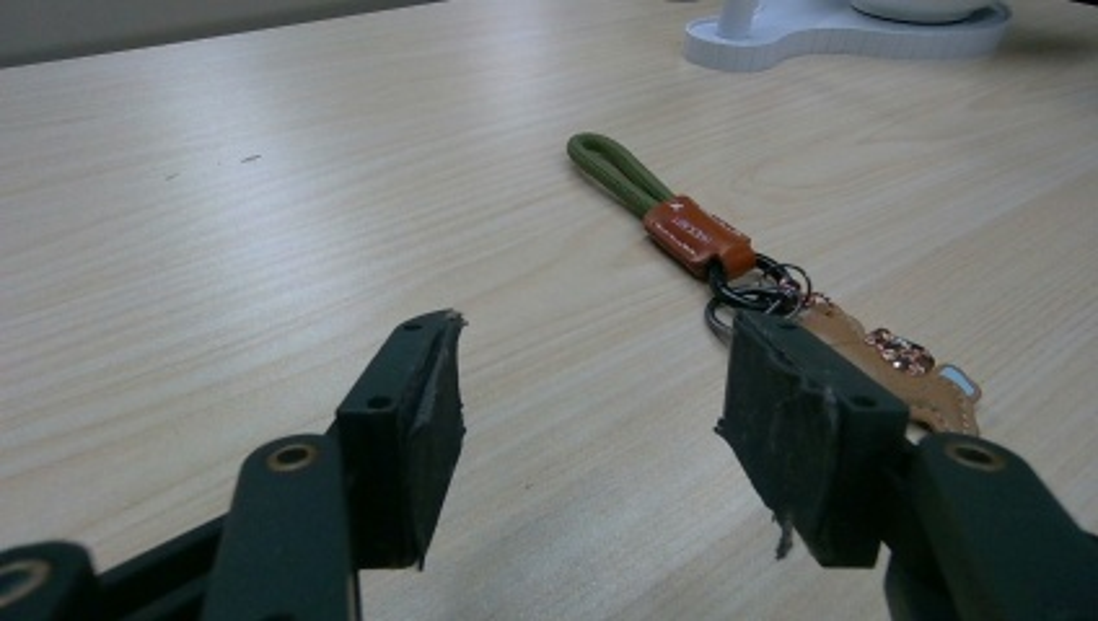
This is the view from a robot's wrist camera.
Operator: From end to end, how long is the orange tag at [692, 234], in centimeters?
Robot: Around 4.1 centimeters
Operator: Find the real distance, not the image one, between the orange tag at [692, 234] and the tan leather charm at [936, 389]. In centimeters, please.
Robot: Around 8.4 centimeters
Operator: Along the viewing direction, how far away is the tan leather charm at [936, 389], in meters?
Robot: Around 0.149 meters
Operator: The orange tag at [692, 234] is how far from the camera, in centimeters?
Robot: Around 19.2 centimeters
